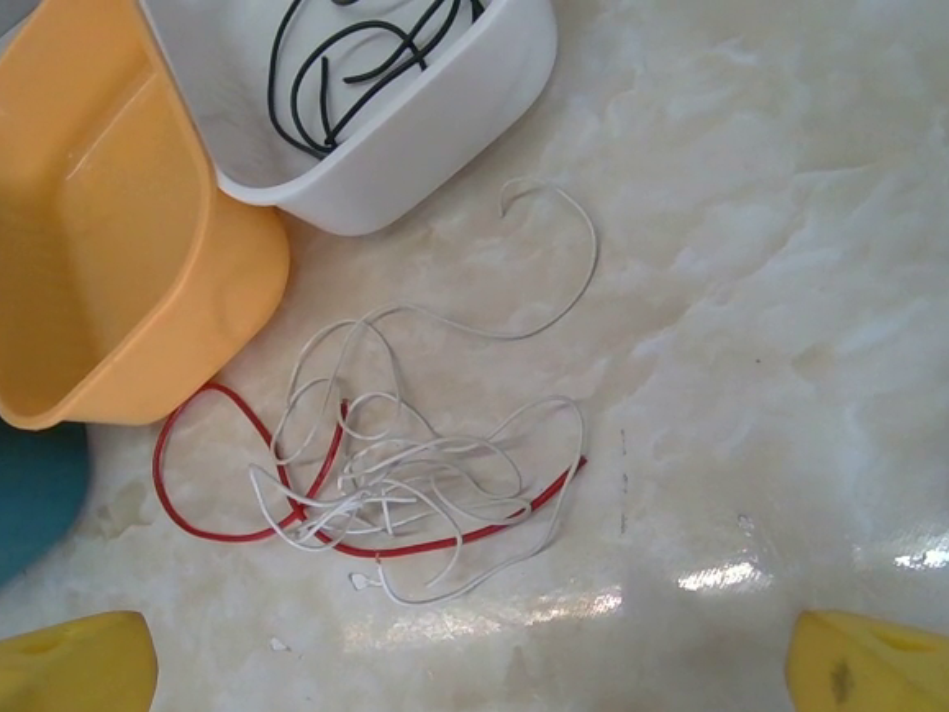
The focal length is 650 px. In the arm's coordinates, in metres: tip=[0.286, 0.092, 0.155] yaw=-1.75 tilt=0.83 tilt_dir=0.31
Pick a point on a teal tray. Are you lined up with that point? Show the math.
Teal tray: pixel (17, 483)
Spot straight below the gripper: (664, 599)
Error right in the image ≈ -0.296 m
Error up in the image ≈ 0.052 m
Image right, in the arm's axes = (cos(yaw), sin(yaw)) = (cos(-1.75), sin(-1.75)) = (-0.178, -0.984)
Image up, in the arm's axes = (-sin(yaw), cos(yaw)) = (0.984, -0.178)
Move = error right × image right + error up × image up = -0.296 × (-0.178, -0.984) + 0.052 × (0.984, -0.178) = (0.104, 0.282) m
Goal = tip + move = (0.286, 0.092) + (0.104, 0.282) = (0.390, 0.374) m
Length of the move = √(0.104² + 0.282²) = 0.301 m
Lined up (within 0.02 m)? 0.301 ≥ 0.02, so no
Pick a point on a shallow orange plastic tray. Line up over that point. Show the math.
Shallow orange plastic tray: pixel (127, 278)
Spot straight below the gripper: (664, 599)
Error right in the image ≈ -0.292 m
Error up in the image ≈ 0.177 m
Image right, in the arm's axes = (cos(yaw), sin(yaw)) = (cos(-1.75), sin(-1.75)) = (-0.178, -0.984)
Image up, in the arm's axes = (-sin(yaw), cos(yaw)) = (0.984, -0.178)
Move = error right × image right + error up × image up = -0.292 × (-0.178, -0.984) + 0.177 × (0.984, -0.178) = (0.226, 0.256) m
Goal = tip + move = (0.286, 0.092) + (0.226, 0.256) = (0.512, 0.348) m
Length of the move = √(0.226² + 0.256²) = 0.341 m
Lined up already (within 0.02 m)? 0.341 ≥ 0.02, so no
